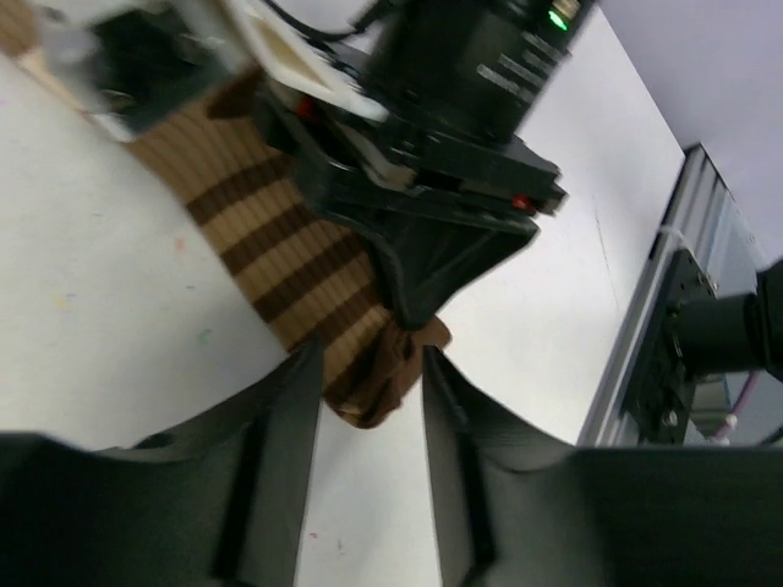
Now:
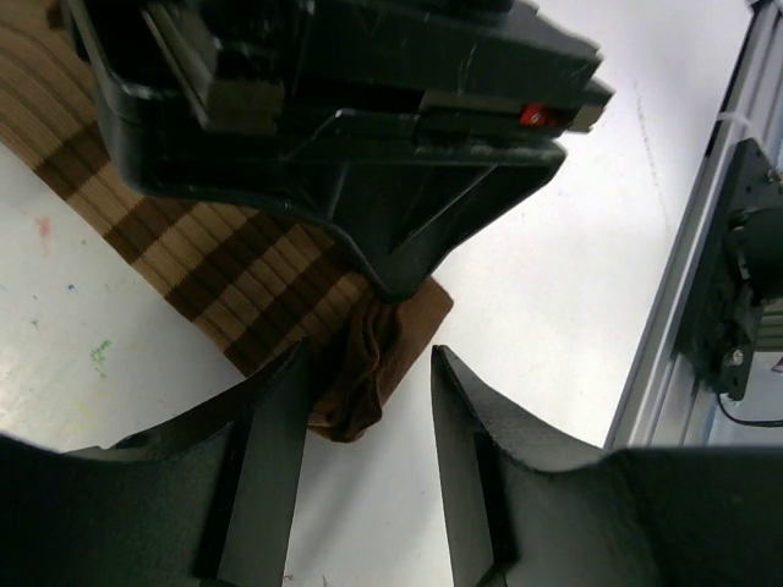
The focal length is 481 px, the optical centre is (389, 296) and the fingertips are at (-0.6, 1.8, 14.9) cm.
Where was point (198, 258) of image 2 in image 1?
[279, 279]
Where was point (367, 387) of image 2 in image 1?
[391, 383]
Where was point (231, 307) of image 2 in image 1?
[298, 316]
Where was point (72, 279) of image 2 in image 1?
[192, 282]
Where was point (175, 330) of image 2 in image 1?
[255, 328]
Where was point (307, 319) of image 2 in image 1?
[348, 333]
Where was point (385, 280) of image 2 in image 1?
[409, 309]
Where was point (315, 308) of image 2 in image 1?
[353, 327]
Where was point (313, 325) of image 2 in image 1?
[352, 338]
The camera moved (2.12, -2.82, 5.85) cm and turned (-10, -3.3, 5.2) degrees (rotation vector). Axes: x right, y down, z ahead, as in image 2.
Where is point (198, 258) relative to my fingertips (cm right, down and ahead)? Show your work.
In image 1: (279, 279)
Lens distortion: small
Corrected for the turn = (279, 279) rotated by (10, 3.3, -5.2) degrees = (301, 203)
Shift in x = 301 − 198 = 103 px
Pixels from centre = 301 − 389 = -88 px
Depth = (focal length × move right − pixels from centre × move ahead) ÷ shift = (481 × 2.12 − (-88) × 5.85) ÷ 103 = (1019.72 − (-514.8)) ÷ 103 = 1534.52 ÷ 103 = 14.9 cm
Right of the camera = (x − centre x) × depth ÷ focal length = (198 − 389) × 14.9 ÷ 481 = -5.9 cm
Down from the camera = (y − centre y) × depth ÷ focal length = (258 − 296) × 14.9 ÷ 481 = -1.2 cm
From the fingertips = (right, down, depth) − fingertips = (-5.9, -1.2, 14.9) − (-0.6, 1.8, 14.9) = (-5.3, -3.0, 0.0) cm
Between the fingers? no
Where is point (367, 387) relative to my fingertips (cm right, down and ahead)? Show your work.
In image 1: (391, 383)
Lens distortion: small
Corrected for the turn = (391, 383) rotated by (10, 3.3, -5.2) degrees = (423, 297)
Shift in y = 297 − 387 = -90 px
Pixels from centre = 297 − 296 = 1 px
Depth = (focal length × move down − pixels from centre × move ahead) ÷ shift = (481 × (-2.82) − 1 × 5.85) ÷ (-90) = (-1356.42 − 5.85) ÷ (-90) = -1362.27 ÷ (-90) = 15.1 cm
Right of the camera = (x − centre x) × depth ÷ focal length = (367 − 389) × 15.1 ÷ 481 = -0.7 cm
Down from the camera = (y − centre y) × depth ÷ focal length = (387 − 296) × 15.1 ÷ 481 = 2.9 cm
From the fingertips = (right, down, depth) − fingertips = (-0.7, 2.9, 15.1) − (-0.6, 1.8, 14.9) = (-0.1, 1.1, 0.2) cm
Between the fingers? yes
